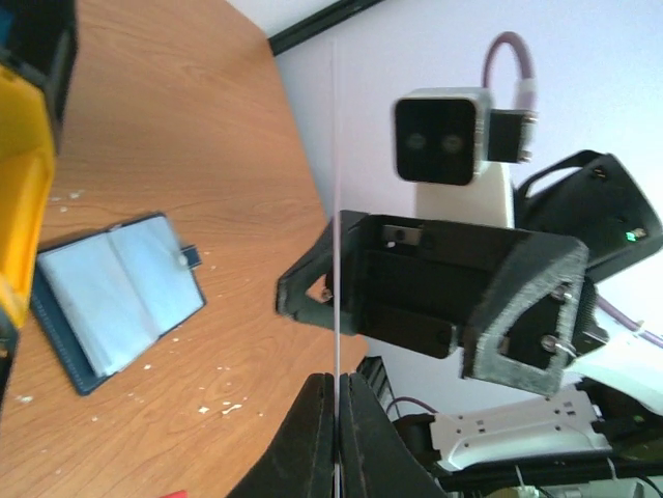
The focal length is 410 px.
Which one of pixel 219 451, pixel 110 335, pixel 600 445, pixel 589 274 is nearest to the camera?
pixel 589 274

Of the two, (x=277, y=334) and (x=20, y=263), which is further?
(x=277, y=334)

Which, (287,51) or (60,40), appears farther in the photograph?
(287,51)

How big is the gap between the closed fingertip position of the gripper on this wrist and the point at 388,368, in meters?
0.85

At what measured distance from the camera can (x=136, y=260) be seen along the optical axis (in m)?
0.34

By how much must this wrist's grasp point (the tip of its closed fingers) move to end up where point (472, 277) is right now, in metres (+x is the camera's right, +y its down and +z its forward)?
(0.061, -0.023, 0.078)

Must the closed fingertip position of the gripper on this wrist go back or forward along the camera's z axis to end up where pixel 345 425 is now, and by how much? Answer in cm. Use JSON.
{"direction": "back", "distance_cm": 2.6}

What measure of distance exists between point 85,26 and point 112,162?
0.458ft

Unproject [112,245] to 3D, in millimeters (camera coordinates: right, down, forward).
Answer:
(-175, -4, 327)

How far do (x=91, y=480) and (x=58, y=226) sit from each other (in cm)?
17.9

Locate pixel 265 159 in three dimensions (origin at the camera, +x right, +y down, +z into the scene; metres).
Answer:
(-0.103, -0.150, 0.671)

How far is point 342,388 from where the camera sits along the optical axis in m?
0.08

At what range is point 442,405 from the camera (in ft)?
2.86

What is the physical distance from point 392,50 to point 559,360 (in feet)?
2.64

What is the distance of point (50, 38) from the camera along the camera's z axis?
0.962 ft

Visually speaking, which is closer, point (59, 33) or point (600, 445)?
point (59, 33)

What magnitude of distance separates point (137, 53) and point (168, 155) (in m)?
0.12

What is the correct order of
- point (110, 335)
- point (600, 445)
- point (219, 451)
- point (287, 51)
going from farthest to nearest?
point (287, 51) → point (600, 445) → point (219, 451) → point (110, 335)

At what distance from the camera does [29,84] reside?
224mm

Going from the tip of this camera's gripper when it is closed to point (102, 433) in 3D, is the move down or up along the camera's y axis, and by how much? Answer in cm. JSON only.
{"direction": "down", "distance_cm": 9.4}

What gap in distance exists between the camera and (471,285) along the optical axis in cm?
17.3

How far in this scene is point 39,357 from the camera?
260 millimetres

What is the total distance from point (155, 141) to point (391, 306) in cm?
35.0

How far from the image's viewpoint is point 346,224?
0.657 ft

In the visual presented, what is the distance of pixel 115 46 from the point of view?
0.41m

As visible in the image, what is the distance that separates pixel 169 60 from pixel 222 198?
0.18m

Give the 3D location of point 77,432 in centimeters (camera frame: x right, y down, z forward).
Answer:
(-16.7, 12.1, 26.7)
